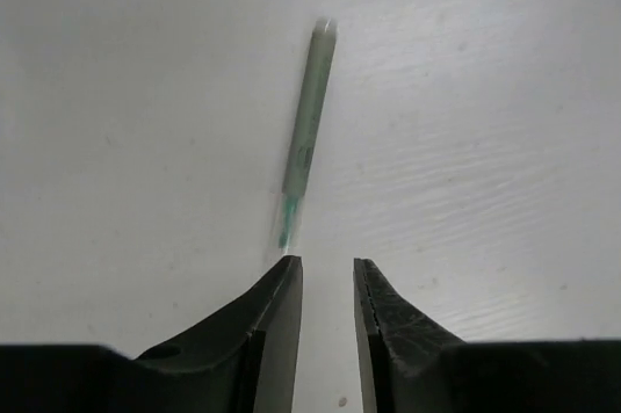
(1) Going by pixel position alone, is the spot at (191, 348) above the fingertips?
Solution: no
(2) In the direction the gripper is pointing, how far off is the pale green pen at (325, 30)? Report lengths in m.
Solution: 0.117
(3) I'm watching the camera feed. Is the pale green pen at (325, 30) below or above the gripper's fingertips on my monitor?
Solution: above
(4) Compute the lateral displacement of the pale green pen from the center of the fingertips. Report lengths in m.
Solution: left by 0.002
